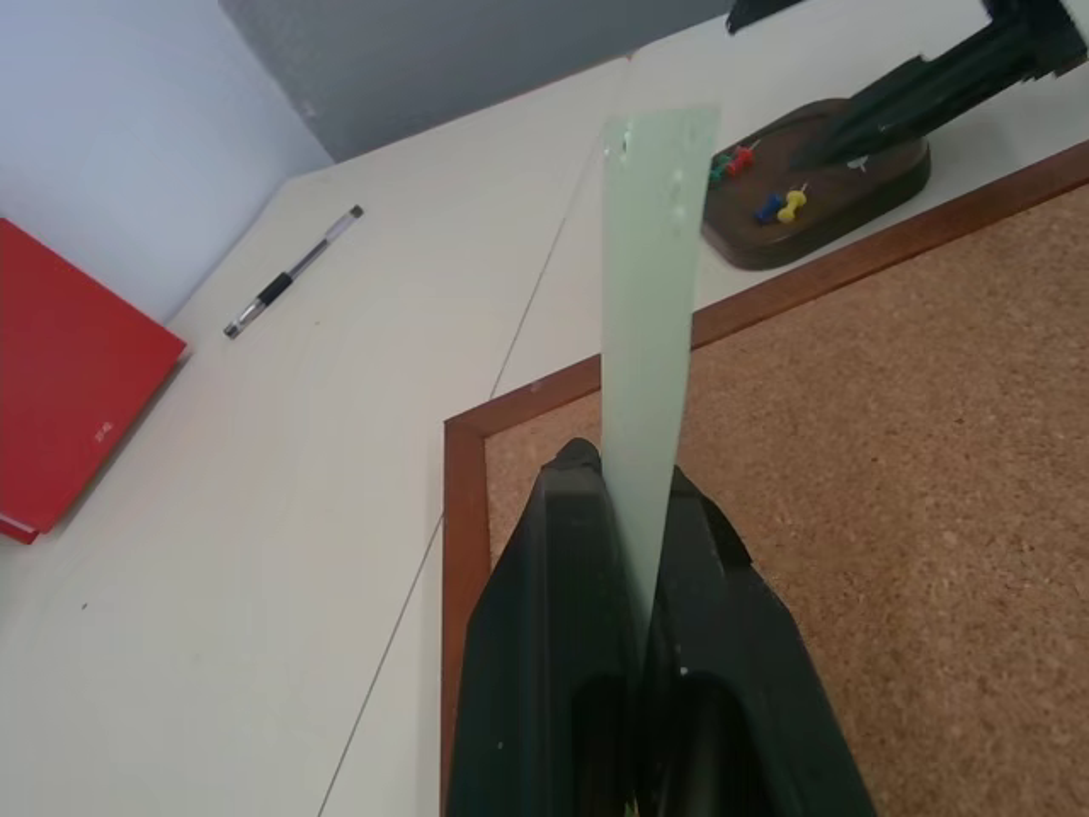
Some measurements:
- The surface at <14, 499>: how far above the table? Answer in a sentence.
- It's 1.2 inches up.
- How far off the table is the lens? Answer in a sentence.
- It's 6.9 inches up.
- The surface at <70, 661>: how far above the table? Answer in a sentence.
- It's 0.0 inches up.
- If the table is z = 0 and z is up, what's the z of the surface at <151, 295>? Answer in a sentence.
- Its height is 1.0 inches.
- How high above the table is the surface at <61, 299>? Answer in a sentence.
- It's 3.3 inches up.
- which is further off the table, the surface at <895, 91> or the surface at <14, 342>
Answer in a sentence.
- The surface at <14, 342> is higher.
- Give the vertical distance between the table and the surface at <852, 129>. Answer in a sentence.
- It's 1.8 inches up.
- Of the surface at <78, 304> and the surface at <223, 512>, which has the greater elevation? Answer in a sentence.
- It's the surface at <78, 304>.
